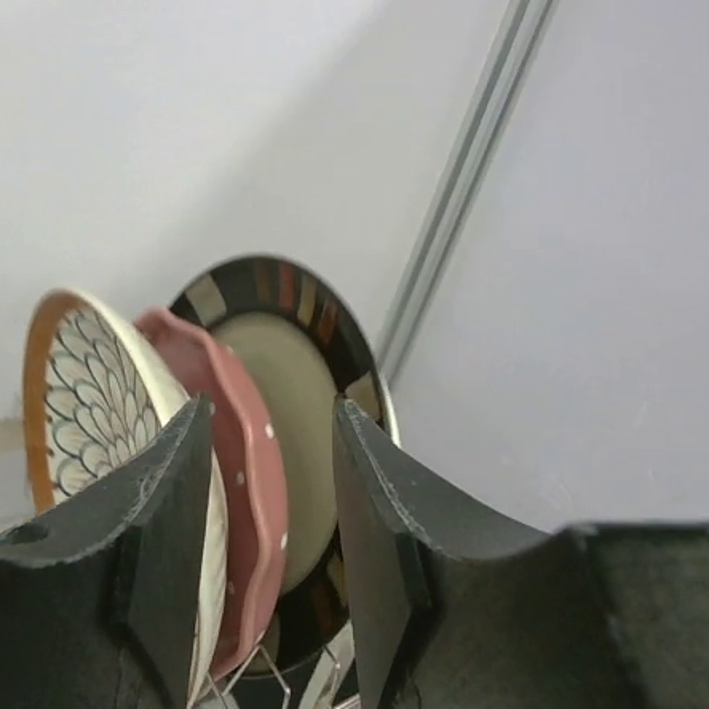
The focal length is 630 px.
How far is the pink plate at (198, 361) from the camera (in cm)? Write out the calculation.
Actual size ≈ 14.2 cm
Opposite edges: (194, 324), (261, 633)
Size in pixels = √((261 - 194)² + (633 - 324)²) = 316 px
Depth = focal length · actual size / size in pixels = 630 · 14.2 / 316 = 28.3 cm
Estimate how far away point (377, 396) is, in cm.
27.9
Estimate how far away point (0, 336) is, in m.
0.44
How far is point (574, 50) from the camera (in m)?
0.52
